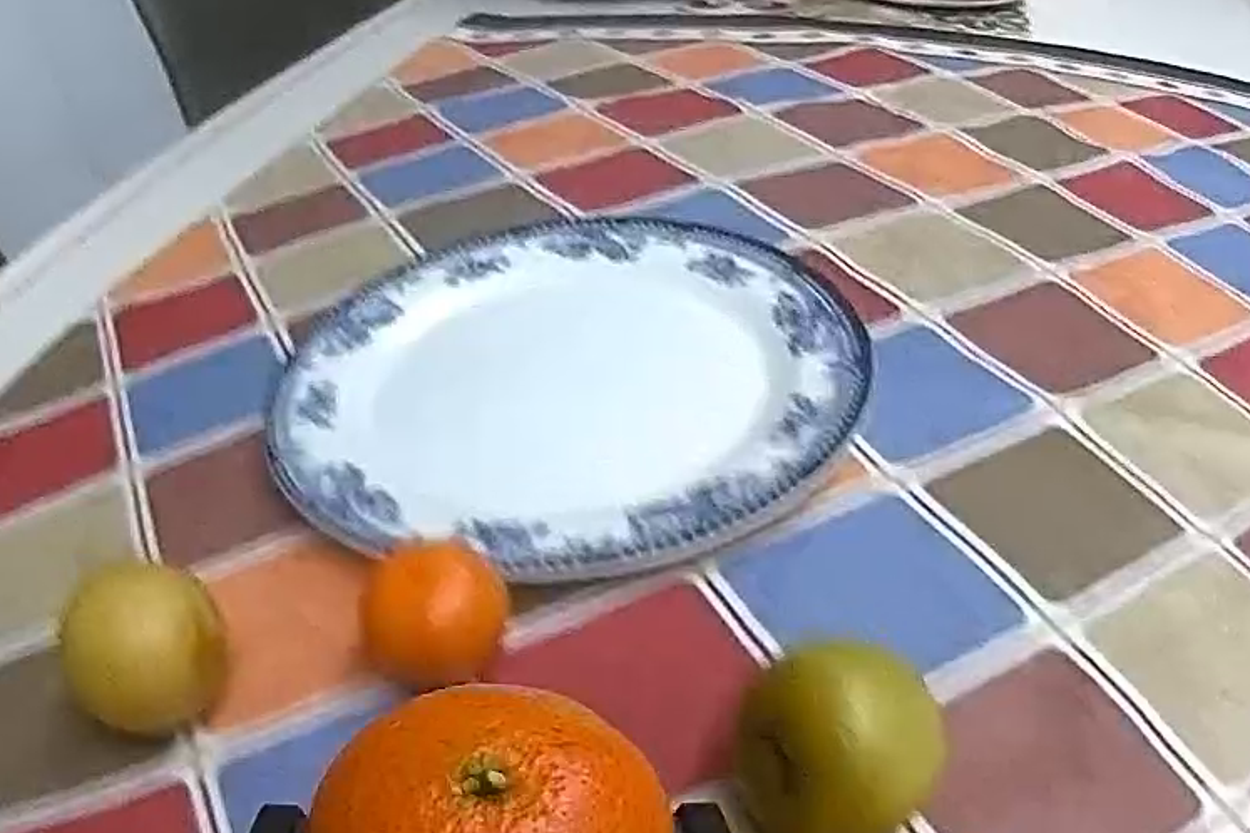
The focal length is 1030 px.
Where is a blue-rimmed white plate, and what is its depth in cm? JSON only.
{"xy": [578, 395], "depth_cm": 36.5}
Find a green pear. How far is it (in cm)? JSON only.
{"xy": [839, 743], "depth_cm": 20.0}
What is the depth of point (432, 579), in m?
0.27
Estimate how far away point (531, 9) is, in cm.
80.4
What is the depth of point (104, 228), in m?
0.58
